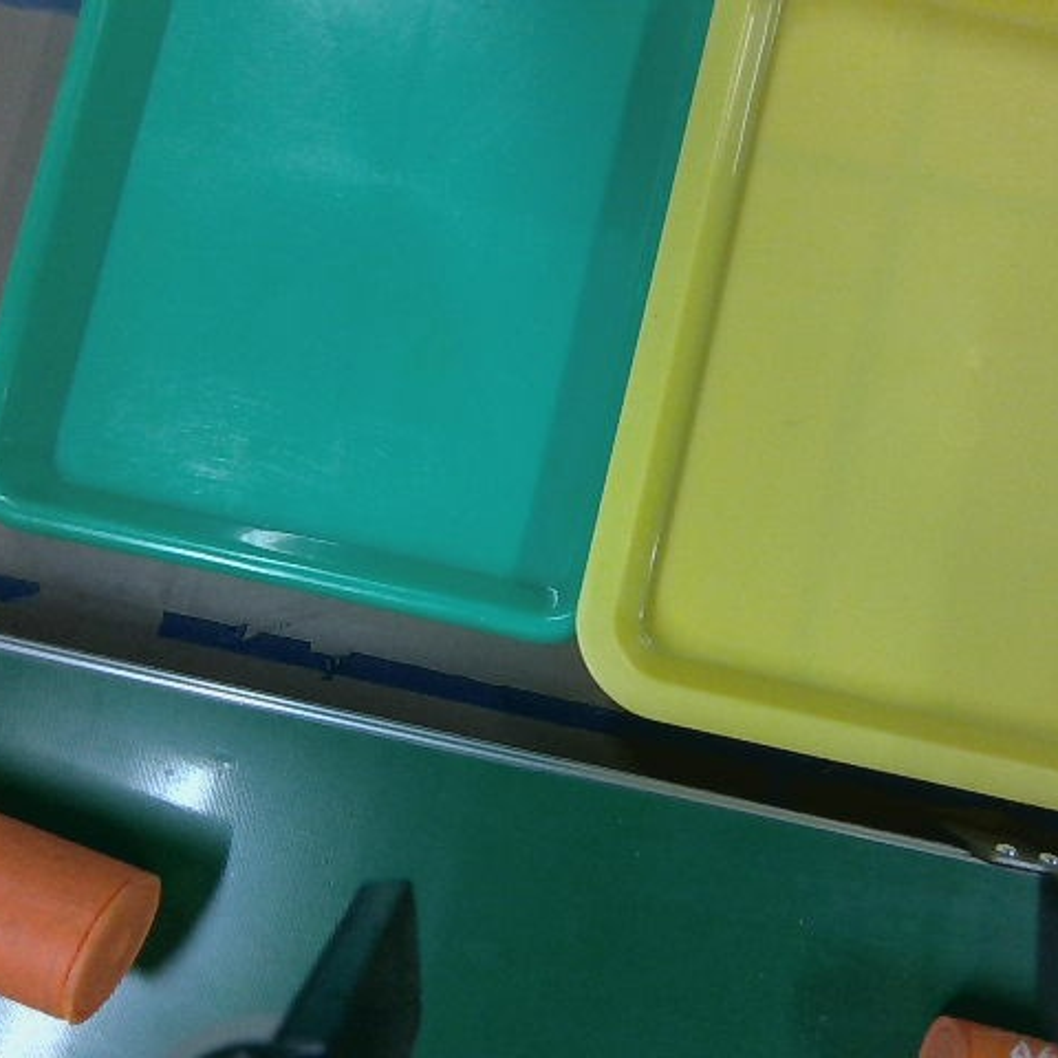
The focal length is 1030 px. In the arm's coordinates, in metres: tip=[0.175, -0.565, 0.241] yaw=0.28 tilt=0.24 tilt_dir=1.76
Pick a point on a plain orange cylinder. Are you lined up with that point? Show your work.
Plain orange cylinder: at (45, 920)
Going straight down, the gripper lands at: (671, 775)
Error right in the image: about -0.188 m
Error up in the image: about -0.034 m
Image right, in the arm's axes = (cos(yaw), sin(yaw)) = (cos(0.28), sin(0.28)) = (0.961, 0.276)
Image up, in the arm's axes = (-sin(yaw), cos(yaw)) = (-0.276, 0.961)
Move = error right * image right + error up * image up = -0.188 * (0.961, 0.276) + (-0.034) * (-0.276, 0.961) = (-0.171, -0.085) m
New position = tip + move = (0.175, -0.565) + (-0.171, -0.085) = (0.004, -0.650) m
Distance to move = sqrt((-0.171)^2 + (-0.085)^2) = 0.191 m
Lined up (within 0.02 m)? 0.191 >= 0.02, so no
